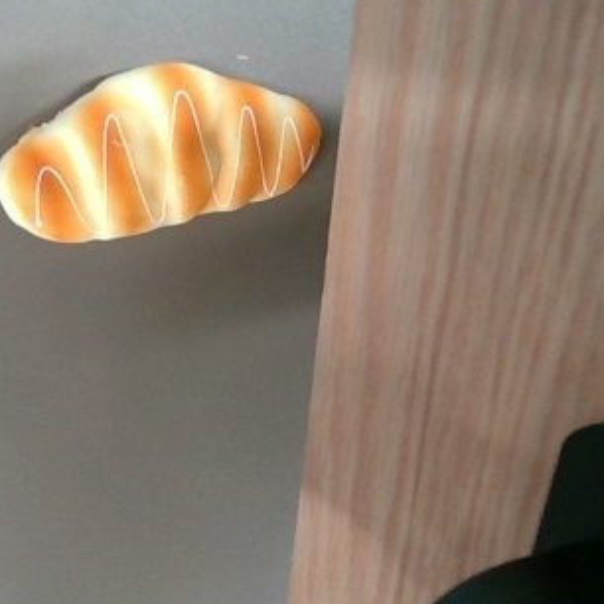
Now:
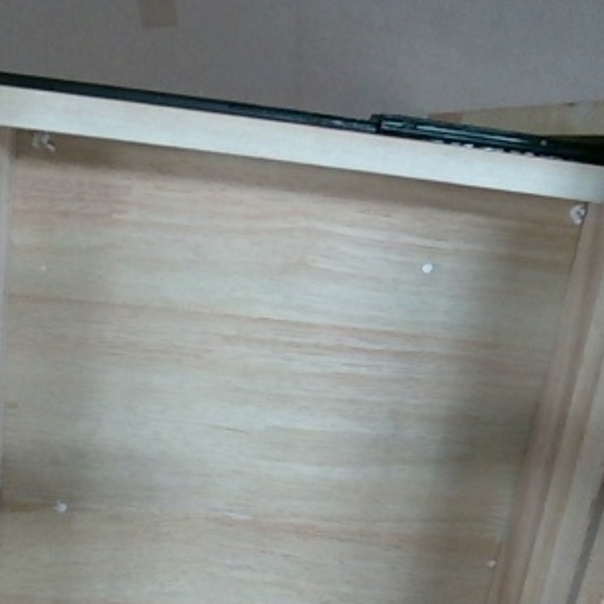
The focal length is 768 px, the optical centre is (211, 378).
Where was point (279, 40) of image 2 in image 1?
out of view
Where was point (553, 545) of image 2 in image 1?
out of view
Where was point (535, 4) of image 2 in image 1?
out of view
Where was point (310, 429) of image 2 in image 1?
out of view
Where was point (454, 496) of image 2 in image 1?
out of view
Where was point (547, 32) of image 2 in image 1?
out of view
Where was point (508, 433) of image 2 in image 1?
out of view
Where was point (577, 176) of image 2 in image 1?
out of view
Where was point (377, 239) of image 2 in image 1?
out of view
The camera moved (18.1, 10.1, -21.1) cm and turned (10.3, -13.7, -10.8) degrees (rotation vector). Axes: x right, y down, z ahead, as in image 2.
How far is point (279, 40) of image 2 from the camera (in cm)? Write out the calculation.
Same point in image 1: out of view, so can't triangulate
Depth ≈ 52.1 cm
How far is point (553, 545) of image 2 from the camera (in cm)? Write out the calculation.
Same point in image 1: out of view, so can't triangulate
Depth ≈ 34.8 cm
